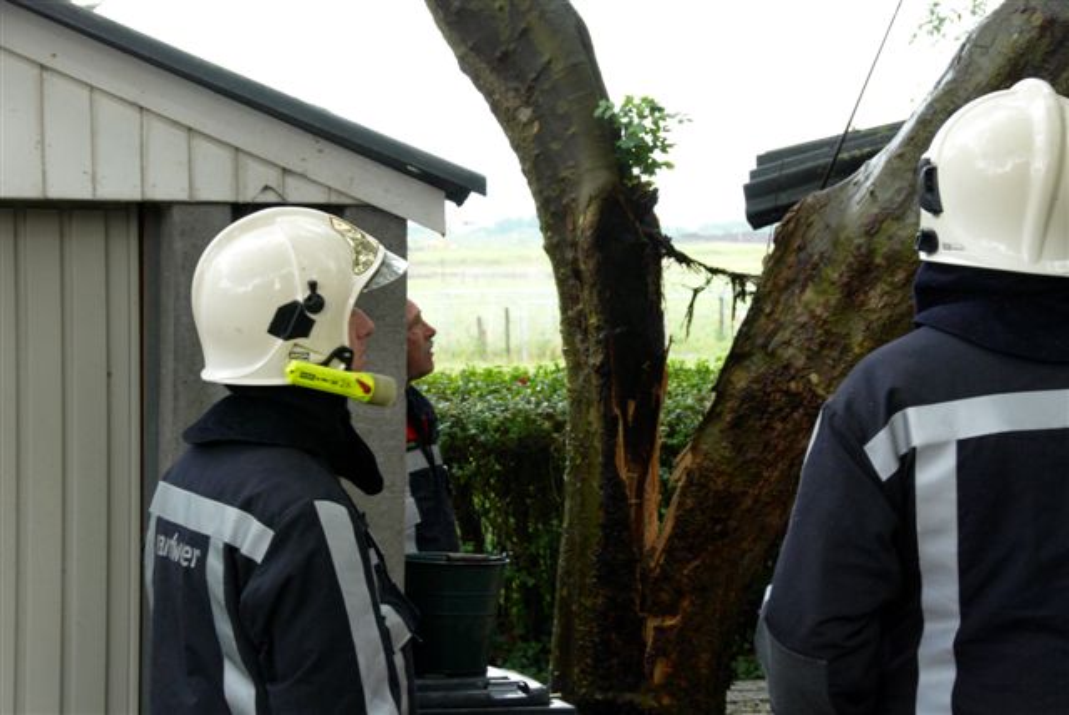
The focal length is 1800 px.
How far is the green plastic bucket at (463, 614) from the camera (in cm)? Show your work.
Endpoints: (456, 552), (456, 677)
Physical size: about 32.7 cm
Size in pixels = 677 - 552 = 125 px
Distance = focal length * physical size / size in pixels = 1800 * 32.7 / 125 = 470.9 cm
